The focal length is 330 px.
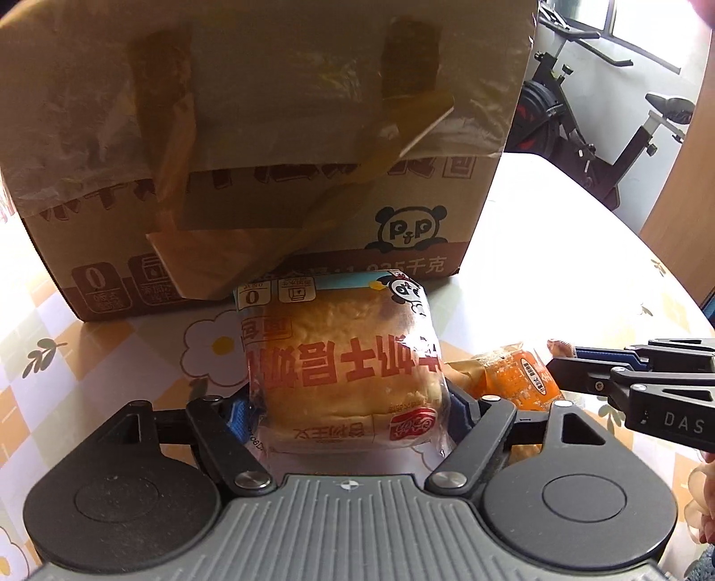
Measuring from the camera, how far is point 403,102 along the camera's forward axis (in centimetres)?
13.2

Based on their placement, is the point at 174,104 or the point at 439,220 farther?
the point at 439,220

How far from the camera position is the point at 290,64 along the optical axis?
11.1cm

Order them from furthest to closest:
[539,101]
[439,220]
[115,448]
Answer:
1. [539,101]
2. [439,220]
3. [115,448]

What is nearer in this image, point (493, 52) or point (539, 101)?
point (493, 52)

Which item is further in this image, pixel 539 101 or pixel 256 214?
pixel 539 101

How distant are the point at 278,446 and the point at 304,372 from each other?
31 millimetres

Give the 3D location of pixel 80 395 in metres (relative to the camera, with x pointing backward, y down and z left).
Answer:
(-0.154, 0.058, 0.170)

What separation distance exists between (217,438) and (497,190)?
1.309ft

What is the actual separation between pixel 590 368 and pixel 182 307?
0.830 ft

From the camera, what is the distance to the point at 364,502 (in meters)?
0.055

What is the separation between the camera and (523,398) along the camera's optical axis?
149 millimetres

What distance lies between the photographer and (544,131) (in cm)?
120.9

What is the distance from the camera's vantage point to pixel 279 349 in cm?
12.4

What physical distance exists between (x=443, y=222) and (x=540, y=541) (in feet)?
0.627

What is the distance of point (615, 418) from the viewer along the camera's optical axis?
167mm

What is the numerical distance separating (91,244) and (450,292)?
9.47 inches

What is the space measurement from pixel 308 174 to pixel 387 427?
0.380 ft

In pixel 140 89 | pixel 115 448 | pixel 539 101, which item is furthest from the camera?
pixel 539 101

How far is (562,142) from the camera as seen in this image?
45.77 inches

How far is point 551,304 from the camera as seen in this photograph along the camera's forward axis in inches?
9.36

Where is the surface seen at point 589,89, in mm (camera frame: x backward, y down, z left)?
(-1076, -1062, -1190)

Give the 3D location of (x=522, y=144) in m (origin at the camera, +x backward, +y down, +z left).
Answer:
(-1.358, -0.786, -0.850)
